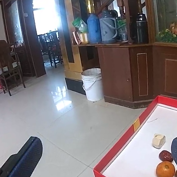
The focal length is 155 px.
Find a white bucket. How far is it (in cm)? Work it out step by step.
Pixel: (93, 84)
Endpoints: (90, 68), (93, 101)
Apparent span = √((93 − 90)² + (101 − 68)²) = 33 px
Actual span ≈ 45.3 cm
Distance = focal length × actual span / apparent span = 155 × 45.3 / 33 = 212.8 cm
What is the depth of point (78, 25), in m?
1.758
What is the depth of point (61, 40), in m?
2.149
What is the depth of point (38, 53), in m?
3.309
